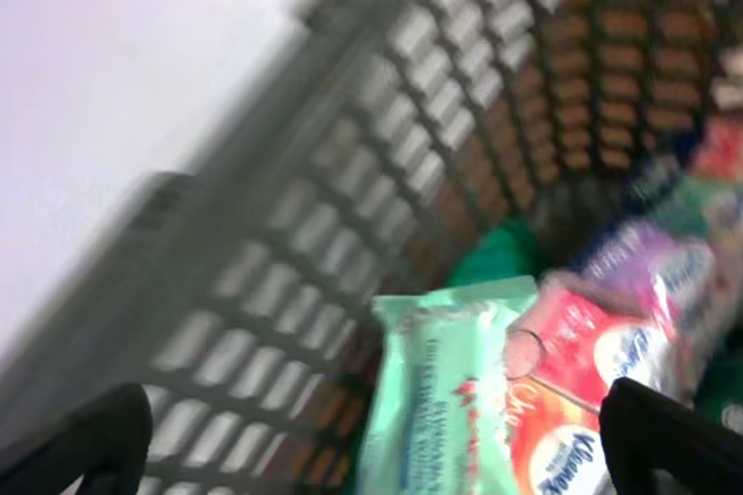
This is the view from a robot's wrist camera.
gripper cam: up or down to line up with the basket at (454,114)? Up
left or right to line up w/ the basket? Right
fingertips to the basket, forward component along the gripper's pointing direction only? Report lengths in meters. Roughly 0.210 metres
